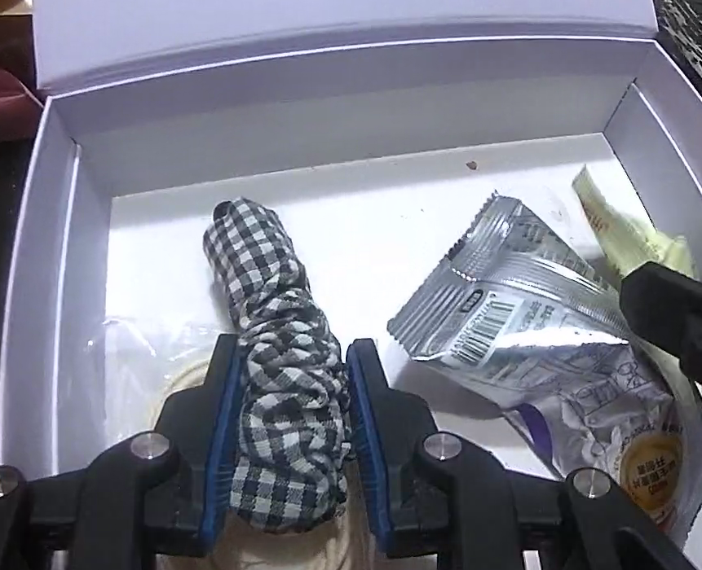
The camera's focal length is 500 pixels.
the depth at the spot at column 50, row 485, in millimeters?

69 mm

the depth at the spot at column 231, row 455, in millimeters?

89 mm

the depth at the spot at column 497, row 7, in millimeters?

136 mm

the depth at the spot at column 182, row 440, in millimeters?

82 mm

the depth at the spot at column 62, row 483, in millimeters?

70 mm

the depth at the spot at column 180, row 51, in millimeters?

124 mm

